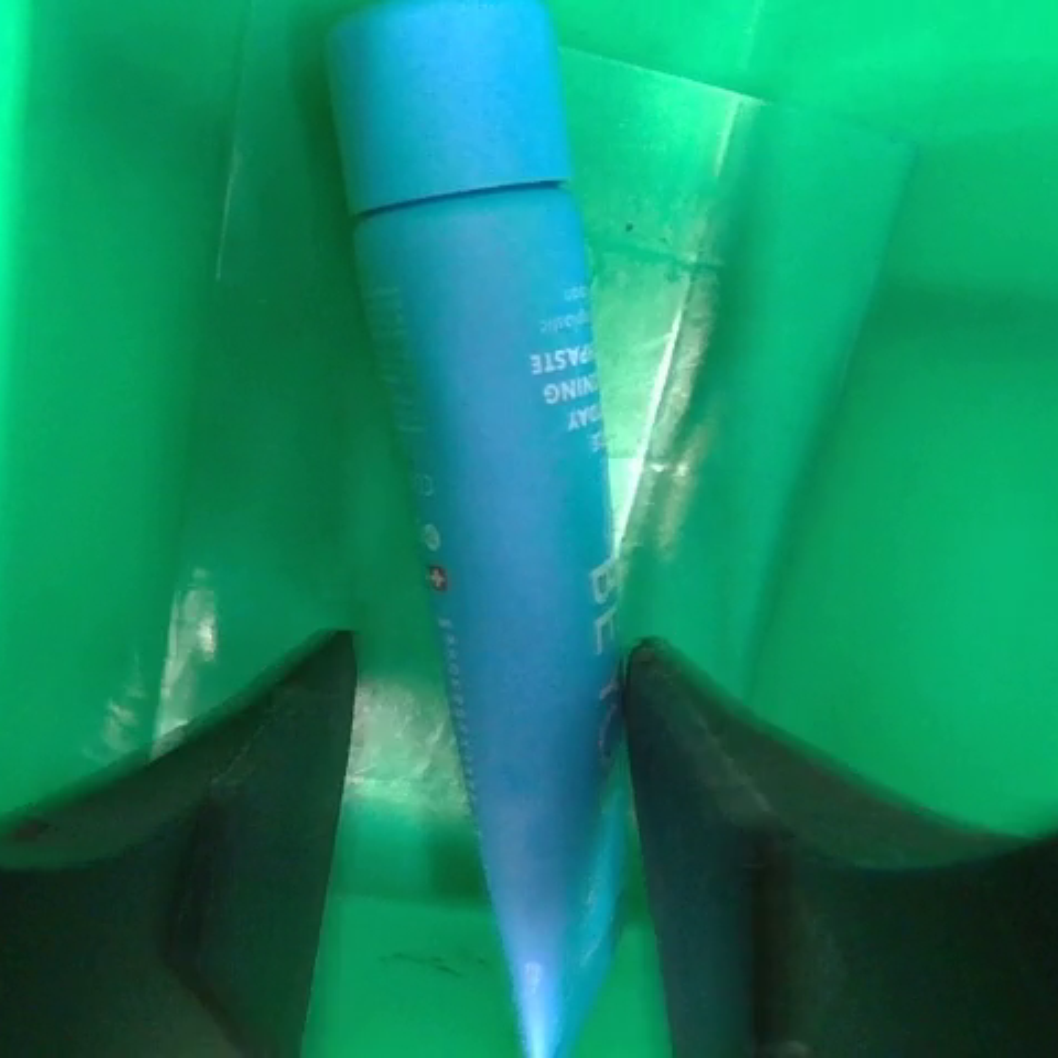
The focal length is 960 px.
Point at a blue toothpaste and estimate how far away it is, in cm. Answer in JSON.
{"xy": [446, 65], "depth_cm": 9.7}
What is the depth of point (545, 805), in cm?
11.9
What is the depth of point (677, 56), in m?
0.129
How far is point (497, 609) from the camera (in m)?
0.113
